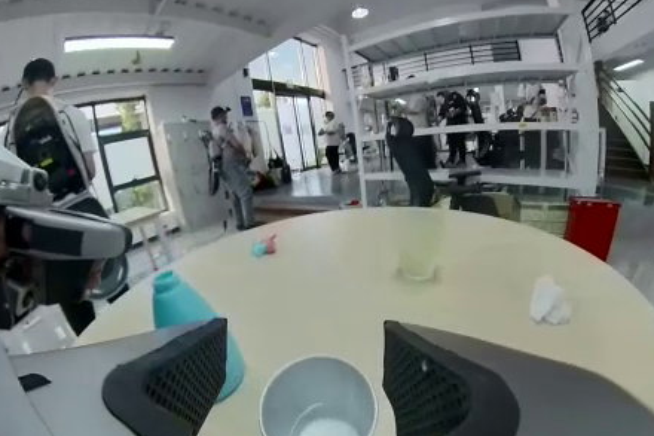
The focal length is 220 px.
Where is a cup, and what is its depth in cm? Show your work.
Position in the image: (418, 229)
Endpoints: (397, 244), (442, 244)
Size in pixels = 442 − 397 = 45 px
Actual size ≈ 7.0 cm
Distance from the camera = focal length × actual size / size in pixels = 220 × 7.0 / 45 = 34.2 cm
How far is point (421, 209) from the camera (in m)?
0.674
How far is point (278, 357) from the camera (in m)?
0.248
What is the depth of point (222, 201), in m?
4.105
